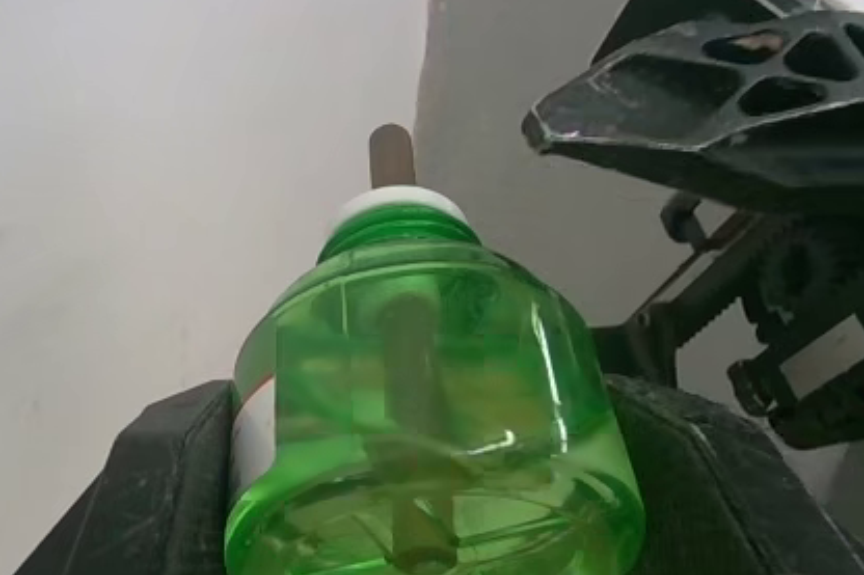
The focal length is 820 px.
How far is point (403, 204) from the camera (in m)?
0.10
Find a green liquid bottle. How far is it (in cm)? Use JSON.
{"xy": [424, 459], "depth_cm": 7.2}
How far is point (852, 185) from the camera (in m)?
0.09
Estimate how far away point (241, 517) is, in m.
0.08
